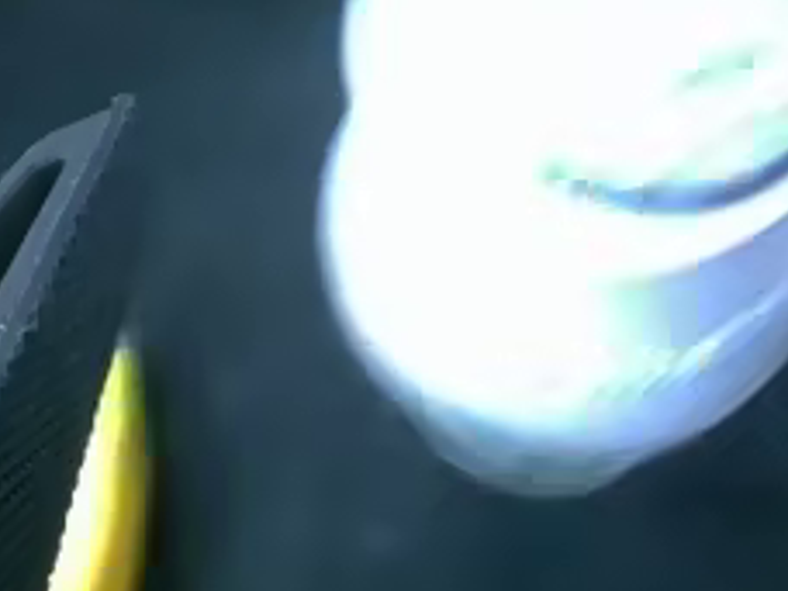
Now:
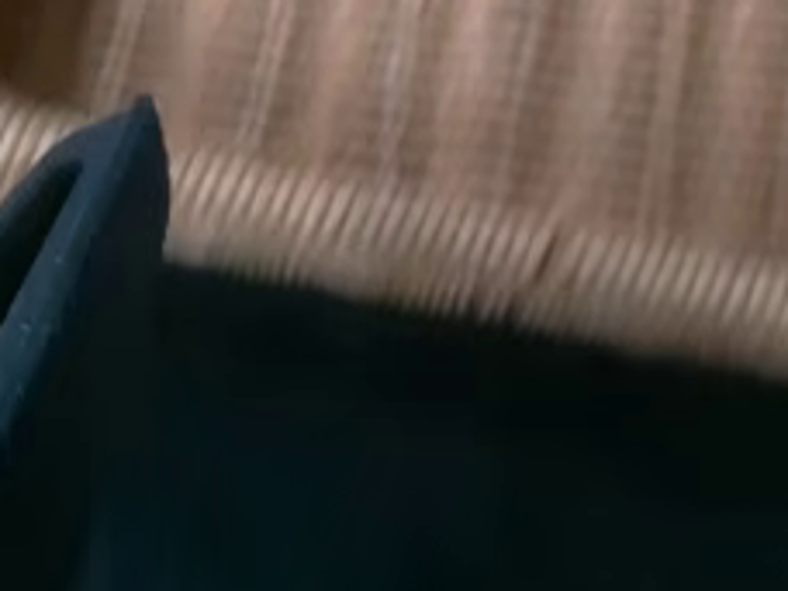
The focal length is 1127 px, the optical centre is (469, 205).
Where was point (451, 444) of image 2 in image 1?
out of view
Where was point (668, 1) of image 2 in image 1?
out of view
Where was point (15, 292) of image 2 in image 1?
on the gripper
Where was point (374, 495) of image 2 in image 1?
out of view
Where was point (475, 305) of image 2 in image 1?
out of view
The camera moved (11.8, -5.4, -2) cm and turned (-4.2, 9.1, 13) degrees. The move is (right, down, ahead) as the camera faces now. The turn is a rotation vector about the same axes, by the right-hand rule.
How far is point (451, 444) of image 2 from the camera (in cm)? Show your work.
Same point in image 1: out of view, so can't triangulate
Estimated depth ≈ 22.9 cm
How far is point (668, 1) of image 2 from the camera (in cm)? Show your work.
Same point in image 1: out of view, so can't triangulate
Estimated depth ≈ 24.8 cm
